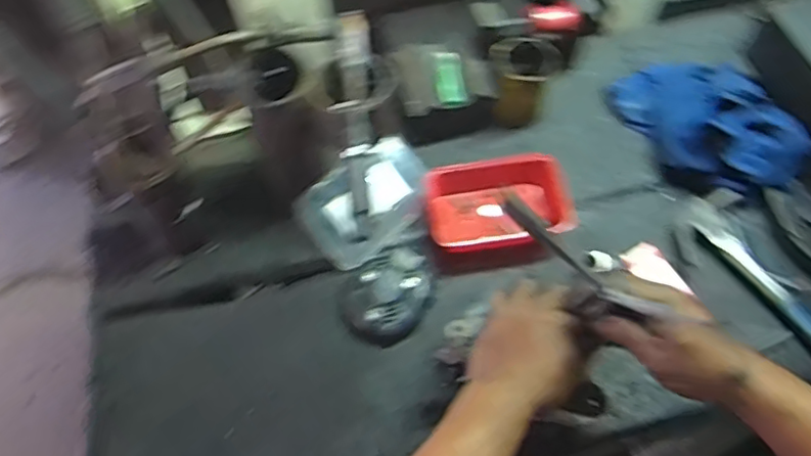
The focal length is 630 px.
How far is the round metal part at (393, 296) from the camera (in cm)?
80.4
